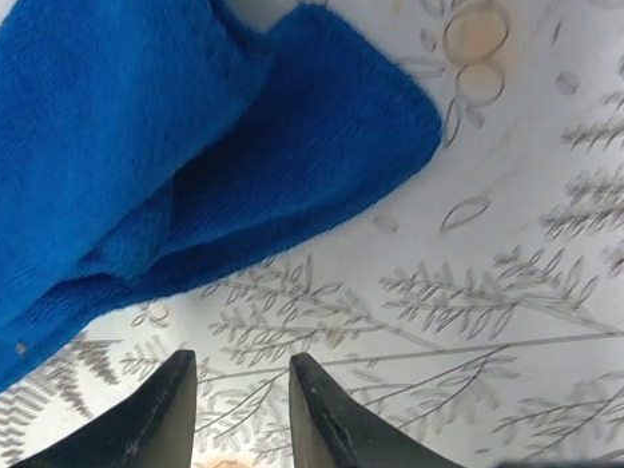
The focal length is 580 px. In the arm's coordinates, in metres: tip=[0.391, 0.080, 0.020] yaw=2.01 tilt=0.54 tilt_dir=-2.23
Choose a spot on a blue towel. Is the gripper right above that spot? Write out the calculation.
Blue towel: pixel (131, 150)
Spot straight below the gripper: (257, 333)
Error right in the picture ≈ -0.021 m
Error up in the picture ≈ 0.055 m
Picture right, in the arm's axes = (cos(yaw), sin(yaw)) = (cos(2.01), sin(2.01)) = (-0.425, 0.905)
Picture up, in the arm's axes = (-sin(yaw), cos(yaw)) = (-0.905, -0.425)
Move = error right × picture right + error up × picture up = -0.021 × (-0.425, 0.905) + 0.055 × (-0.905, -0.425) = (-0.041, -0.042) m
Target = tip + move = (0.391, 0.080) + (-0.041, -0.042) = (0.350, 0.038) m
Distance to move = √((-0.041)² + (-0.042)²) = 0.059 m
Lined up (within 0.02 m)? 0.059 ≥ 0.02, so no
